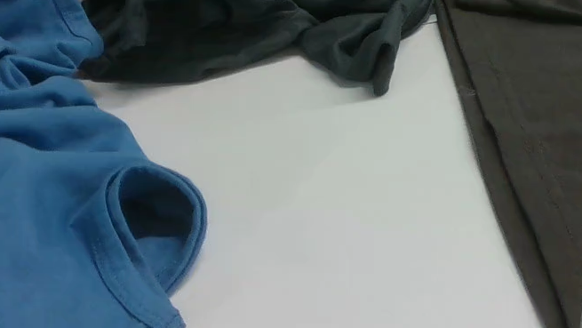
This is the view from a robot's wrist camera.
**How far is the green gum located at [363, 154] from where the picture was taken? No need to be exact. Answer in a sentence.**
I don't see any green gum in this image.

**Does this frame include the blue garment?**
Yes.

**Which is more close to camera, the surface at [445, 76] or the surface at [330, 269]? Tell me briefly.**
The surface at [330, 269], I think.

